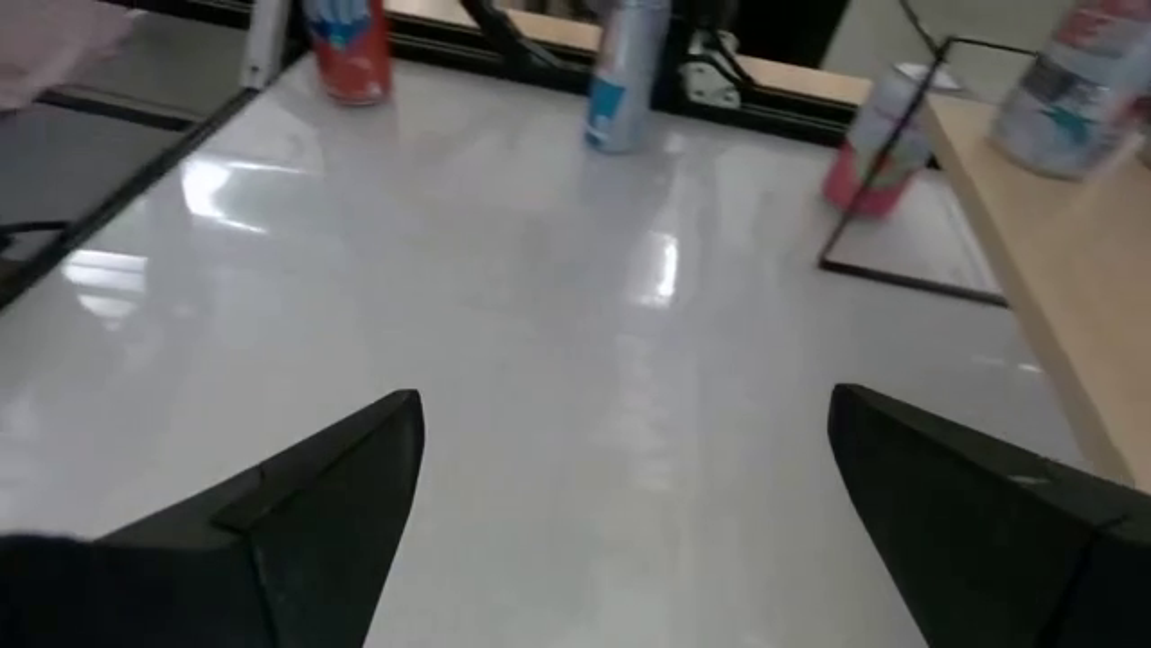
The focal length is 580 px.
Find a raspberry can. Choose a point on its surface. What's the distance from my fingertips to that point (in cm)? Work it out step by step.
Where the fingertips would meet: at (630, 421), depth ≈ 10.9 cm
Raspberry can: at (1069, 114), depth ≈ 28.1 cm
Ahead = object depth - fingertip depth = 28.1 - 10.9 = 17.2 cm
Right of the fingertips ≈ 23.1 cm
Down from the fingertips ≈ -11.9 cm
Straight-line distance = √(ahead² + right² + down²) = √(17.2² + 23.1² + (-11.9)²) = 31.2 cm
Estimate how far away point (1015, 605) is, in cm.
6.9
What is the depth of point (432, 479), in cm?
30.3
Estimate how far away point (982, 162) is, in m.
0.305
